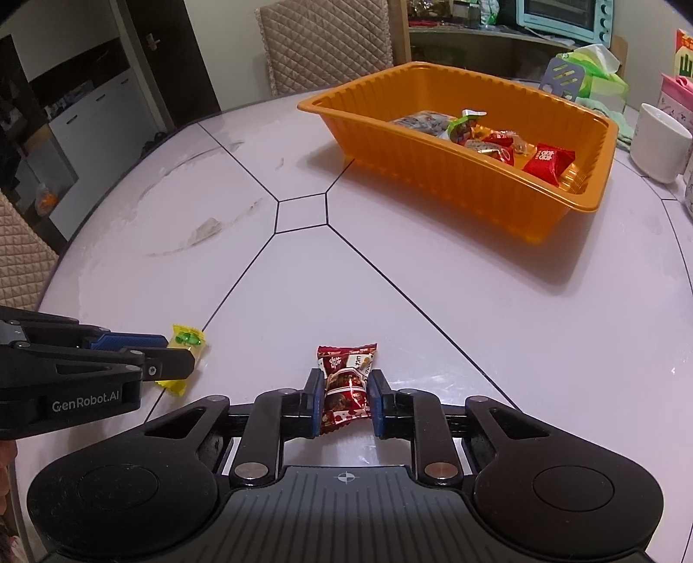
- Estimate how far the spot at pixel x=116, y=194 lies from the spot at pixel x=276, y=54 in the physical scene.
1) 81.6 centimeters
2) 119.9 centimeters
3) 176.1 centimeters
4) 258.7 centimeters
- 1) 81.6 centimeters
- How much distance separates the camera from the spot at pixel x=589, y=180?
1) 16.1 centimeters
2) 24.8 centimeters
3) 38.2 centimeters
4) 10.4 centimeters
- 1) 16.1 centimeters
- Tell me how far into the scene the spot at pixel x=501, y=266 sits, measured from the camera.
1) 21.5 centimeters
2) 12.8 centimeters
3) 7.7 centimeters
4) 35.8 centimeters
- 1) 21.5 centimeters
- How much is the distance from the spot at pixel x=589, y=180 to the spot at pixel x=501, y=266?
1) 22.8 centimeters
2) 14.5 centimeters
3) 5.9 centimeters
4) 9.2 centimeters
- 4) 9.2 centimeters
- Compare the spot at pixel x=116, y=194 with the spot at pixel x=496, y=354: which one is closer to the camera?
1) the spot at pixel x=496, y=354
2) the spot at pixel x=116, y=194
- 1) the spot at pixel x=496, y=354
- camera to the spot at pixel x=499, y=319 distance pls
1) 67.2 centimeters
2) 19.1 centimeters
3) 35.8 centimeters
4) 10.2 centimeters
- 2) 19.1 centimeters
